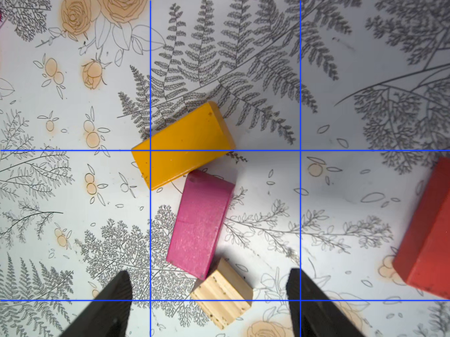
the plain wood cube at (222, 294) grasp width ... 1.3 inches
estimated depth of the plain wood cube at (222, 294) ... 5.5 inches
